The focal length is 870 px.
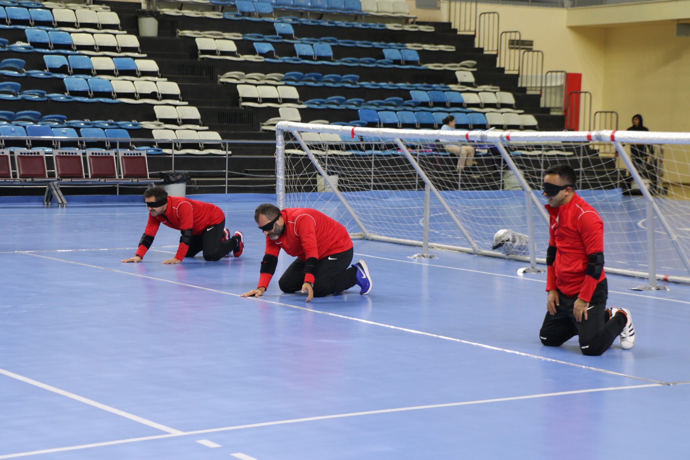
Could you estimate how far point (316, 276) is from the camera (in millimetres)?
8188

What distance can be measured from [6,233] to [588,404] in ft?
33.2

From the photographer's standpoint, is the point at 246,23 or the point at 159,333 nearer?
the point at 159,333

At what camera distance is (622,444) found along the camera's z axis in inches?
166

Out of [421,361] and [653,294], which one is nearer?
[421,361]

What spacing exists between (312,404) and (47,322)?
295cm

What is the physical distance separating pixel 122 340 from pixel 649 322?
437cm

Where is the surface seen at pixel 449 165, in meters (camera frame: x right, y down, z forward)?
(2.72, -1.69, 22.75)

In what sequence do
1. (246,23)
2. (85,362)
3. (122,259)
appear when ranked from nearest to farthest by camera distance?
(85,362)
(122,259)
(246,23)

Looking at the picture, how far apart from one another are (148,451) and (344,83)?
829 inches

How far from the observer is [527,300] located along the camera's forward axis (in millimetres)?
8445

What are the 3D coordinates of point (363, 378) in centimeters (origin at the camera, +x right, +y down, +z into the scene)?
(11, 91, 535)

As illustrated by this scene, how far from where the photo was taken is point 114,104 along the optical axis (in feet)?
66.5

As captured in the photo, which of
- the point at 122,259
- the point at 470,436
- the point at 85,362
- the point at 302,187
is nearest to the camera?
the point at 470,436

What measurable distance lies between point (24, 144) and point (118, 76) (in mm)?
3715

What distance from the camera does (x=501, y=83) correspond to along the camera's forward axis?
28.0 metres

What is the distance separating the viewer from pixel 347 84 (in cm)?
2431

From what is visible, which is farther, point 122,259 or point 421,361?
point 122,259

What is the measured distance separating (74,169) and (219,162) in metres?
3.75

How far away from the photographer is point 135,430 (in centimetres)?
423

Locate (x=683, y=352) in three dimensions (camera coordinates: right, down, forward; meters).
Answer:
(2.44, 0.88, 6.29)

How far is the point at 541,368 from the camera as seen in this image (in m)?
5.71

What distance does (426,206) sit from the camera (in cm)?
1123
